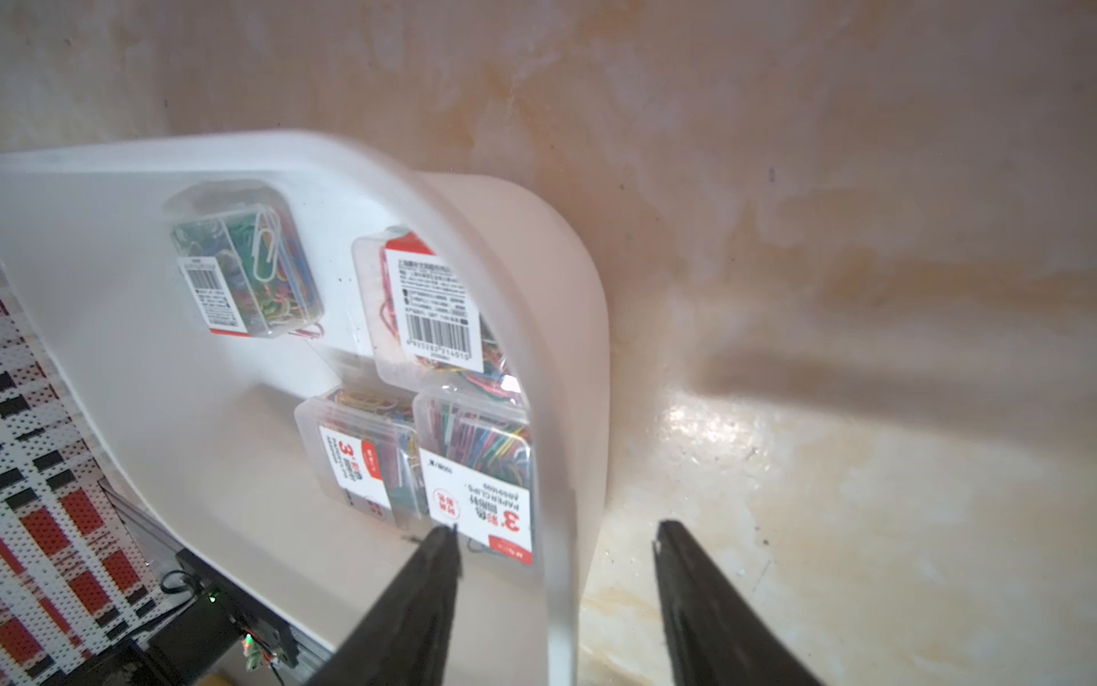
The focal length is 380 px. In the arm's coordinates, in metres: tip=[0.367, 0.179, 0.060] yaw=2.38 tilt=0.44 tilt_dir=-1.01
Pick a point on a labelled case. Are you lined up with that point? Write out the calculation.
Labelled case: pixel (356, 425)
Where the gripper would land: (613, 441)
Offset right in the picture ~ -0.104 m
Offset up in the picture ~ -0.008 m, ignoring height (the point only appears above the landing spot because of the viewpoint)
Picture right, in the arm's axes = (cos(yaw), sin(yaw)) = (cos(2.38), sin(2.38)) = (-0.724, 0.690)
Picture up, in the arm's axes = (-sin(yaw), cos(yaw)) = (-0.690, -0.724)
Move = offset right * picture right + offset up * picture up = -0.104 * (-0.724, 0.690) + (-0.008) * (-0.690, -0.724) = (0.081, -0.066) m
New position = tip + move = (0.367, 0.179) + (0.081, -0.066) = (0.448, 0.113) m
Distance to move = sqrt(0.081**2 + (-0.066)**2) = 0.104 m
Lined up (within 0.02 m)? 0.104 >= 0.02, so no
